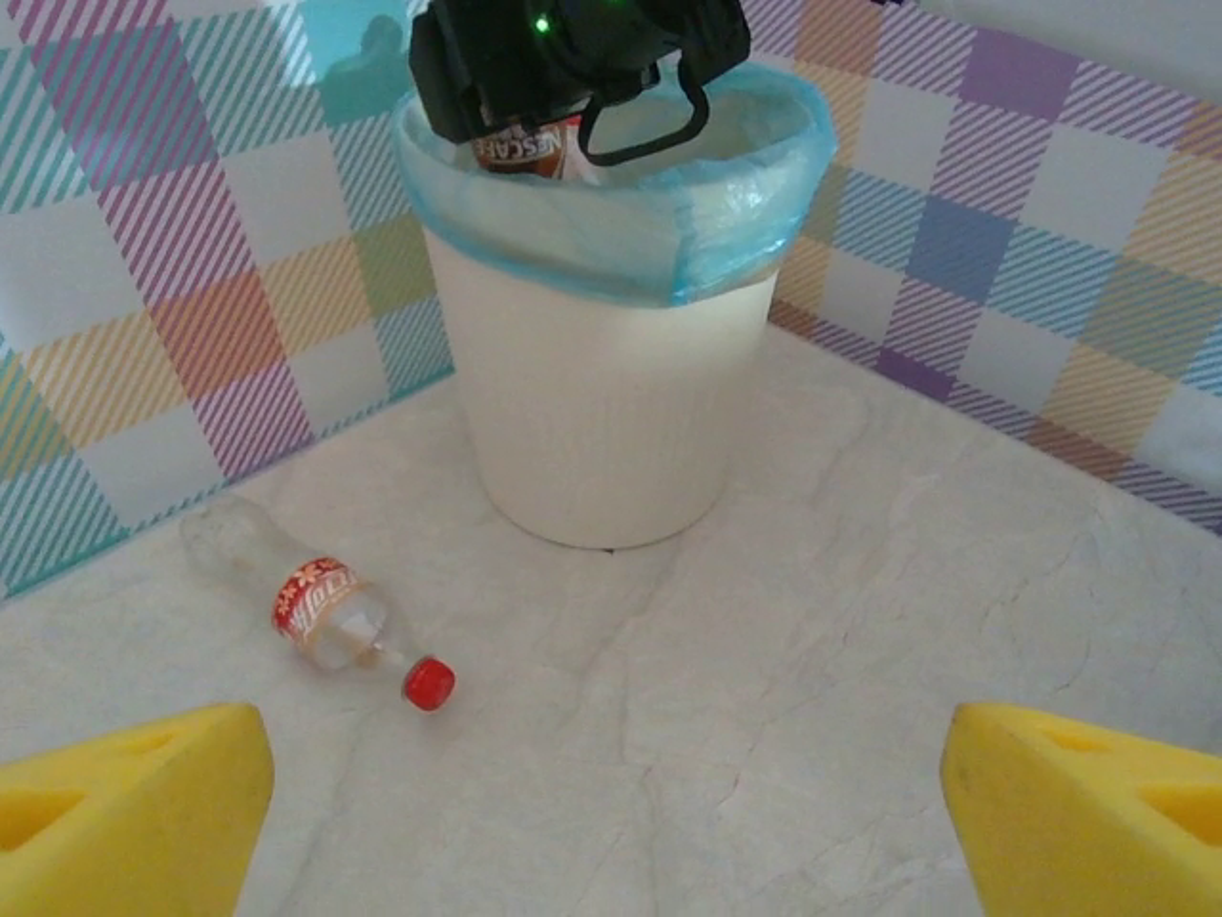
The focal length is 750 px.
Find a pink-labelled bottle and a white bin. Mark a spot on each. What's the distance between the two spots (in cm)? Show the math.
Pink-labelled bottle: pixel (333, 616), depth ~ 48.3 cm
White bin: pixel (604, 405), depth ~ 48.7 cm
Offset across the image ~ 22.2 cm
Depth offset = 48.7 - 48.3 = 0.4 cm
Straight-line distance = sqrt(offset across the image**2 + depth offset**2) = sqrt(22.2**2 + 0.4**2) = 22.2 cm
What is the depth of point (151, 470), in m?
0.619
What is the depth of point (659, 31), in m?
0.281
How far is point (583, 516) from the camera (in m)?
0.570
